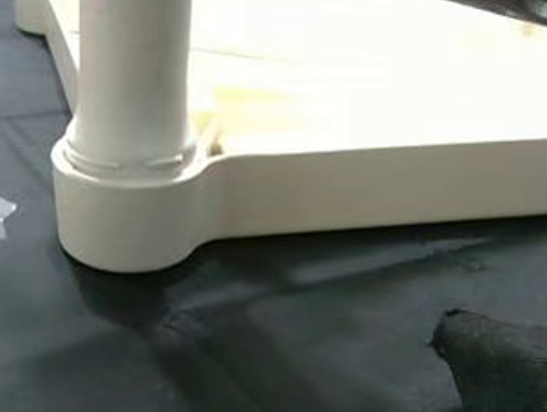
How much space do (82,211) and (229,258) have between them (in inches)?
2.25

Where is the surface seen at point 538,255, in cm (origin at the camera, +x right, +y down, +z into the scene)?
(10.0, 2.0, 29.9)

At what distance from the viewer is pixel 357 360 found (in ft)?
0.757

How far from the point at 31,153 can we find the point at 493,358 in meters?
0.291

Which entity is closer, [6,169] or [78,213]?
[78,213]

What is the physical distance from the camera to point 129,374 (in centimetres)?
21.1

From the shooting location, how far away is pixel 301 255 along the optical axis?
0.280m

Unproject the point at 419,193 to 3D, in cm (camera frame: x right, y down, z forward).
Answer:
(5.4, -0.4, 29.1)

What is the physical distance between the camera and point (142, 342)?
8.88 inches

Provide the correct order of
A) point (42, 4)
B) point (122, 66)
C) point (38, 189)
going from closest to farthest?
point (122, 66), point (38, 189), point (42, 4)

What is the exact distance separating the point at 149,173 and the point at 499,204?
14.1 cm

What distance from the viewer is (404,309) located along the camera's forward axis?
257 millimetres

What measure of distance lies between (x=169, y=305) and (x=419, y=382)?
8.3cm

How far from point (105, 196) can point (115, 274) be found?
0.030 meters

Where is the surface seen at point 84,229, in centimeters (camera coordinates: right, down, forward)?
(-6.6, 0.8, 25.3)

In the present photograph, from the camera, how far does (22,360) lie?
21.1cm

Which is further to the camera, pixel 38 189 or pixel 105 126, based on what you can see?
pixel 38 189

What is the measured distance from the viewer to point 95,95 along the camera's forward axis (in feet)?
0.794

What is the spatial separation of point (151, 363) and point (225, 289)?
48mm

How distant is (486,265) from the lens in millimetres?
289

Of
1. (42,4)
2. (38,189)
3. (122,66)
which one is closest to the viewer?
(122,66)

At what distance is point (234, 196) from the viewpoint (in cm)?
27.2

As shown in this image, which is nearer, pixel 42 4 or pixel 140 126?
pixel 140 126
